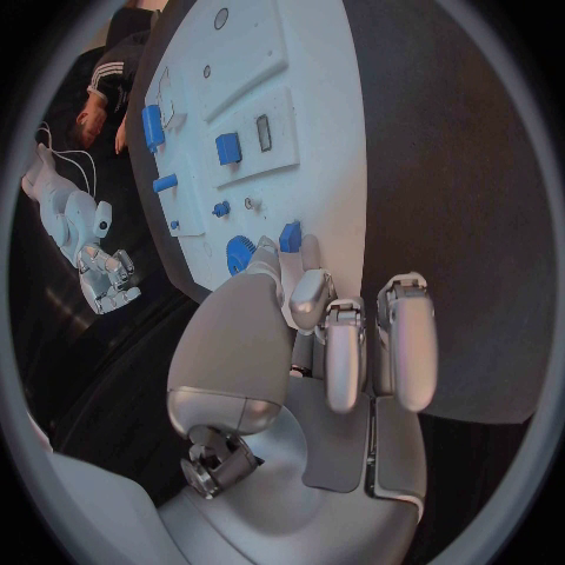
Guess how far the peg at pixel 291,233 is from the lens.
13.4cm
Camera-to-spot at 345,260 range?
13.7cm
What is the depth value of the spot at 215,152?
14.8cm
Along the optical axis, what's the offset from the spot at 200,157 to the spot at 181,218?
7.8cm
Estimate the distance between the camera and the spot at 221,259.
25.1cm
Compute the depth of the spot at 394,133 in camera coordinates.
7.4cm
